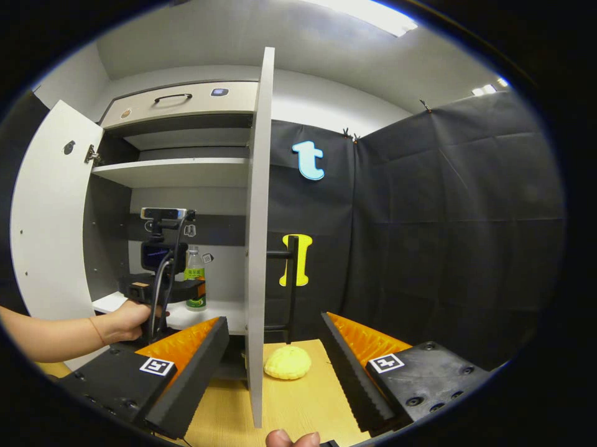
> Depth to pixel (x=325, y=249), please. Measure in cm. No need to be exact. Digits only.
112
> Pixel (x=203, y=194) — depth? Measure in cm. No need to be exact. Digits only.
67
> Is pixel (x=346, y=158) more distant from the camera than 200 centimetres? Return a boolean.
False
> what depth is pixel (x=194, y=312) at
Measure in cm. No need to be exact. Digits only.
46
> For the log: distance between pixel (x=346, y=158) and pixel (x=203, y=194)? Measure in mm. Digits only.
953
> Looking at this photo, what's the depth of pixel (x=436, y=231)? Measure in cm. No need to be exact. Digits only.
71
